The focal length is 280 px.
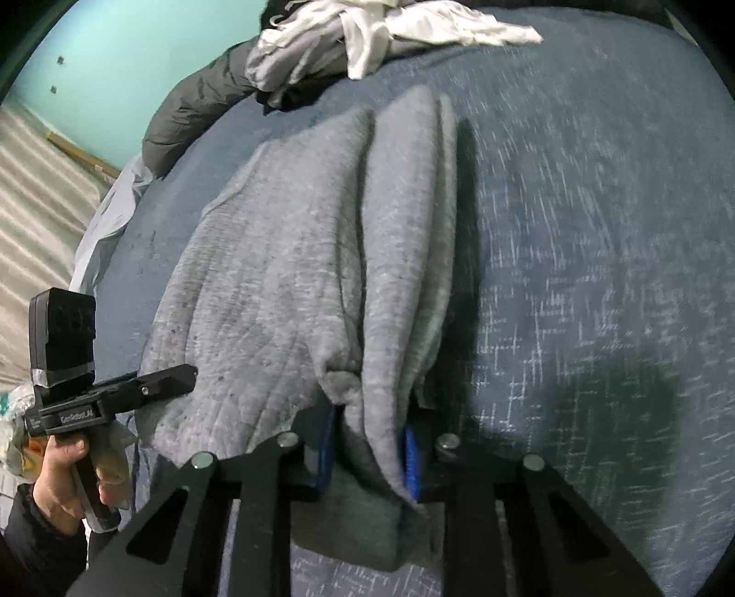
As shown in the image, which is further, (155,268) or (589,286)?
(155,268)

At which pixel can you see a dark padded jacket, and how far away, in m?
(193,109), 0.578 m

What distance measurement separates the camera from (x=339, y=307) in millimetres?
123

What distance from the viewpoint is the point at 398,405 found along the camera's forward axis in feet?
0.313

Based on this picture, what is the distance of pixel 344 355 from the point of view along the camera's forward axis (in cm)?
11.3

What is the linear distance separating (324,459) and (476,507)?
4.4cm

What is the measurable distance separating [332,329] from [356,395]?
3.1 cm

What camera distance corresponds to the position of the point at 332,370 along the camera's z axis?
0.370 ft

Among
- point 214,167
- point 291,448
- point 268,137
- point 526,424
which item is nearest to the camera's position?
point 291,448

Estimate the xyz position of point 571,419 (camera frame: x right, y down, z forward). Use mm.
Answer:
(86, 44, 88)

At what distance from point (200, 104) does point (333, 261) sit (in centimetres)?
90.8

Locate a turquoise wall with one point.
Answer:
(114, 55)

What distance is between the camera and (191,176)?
0.503m

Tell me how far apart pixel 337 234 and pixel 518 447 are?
5.12 inches

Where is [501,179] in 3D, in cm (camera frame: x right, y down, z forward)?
(8.2, -8.3, 14.4)

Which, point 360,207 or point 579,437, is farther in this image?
point 360,207

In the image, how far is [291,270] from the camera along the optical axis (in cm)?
14.6

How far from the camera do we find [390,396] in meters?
0.093

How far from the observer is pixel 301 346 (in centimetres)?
13.0

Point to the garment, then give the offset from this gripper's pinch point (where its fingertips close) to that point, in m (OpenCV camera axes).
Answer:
(284, 275), offset (-0.046, -0.057, 0.018)
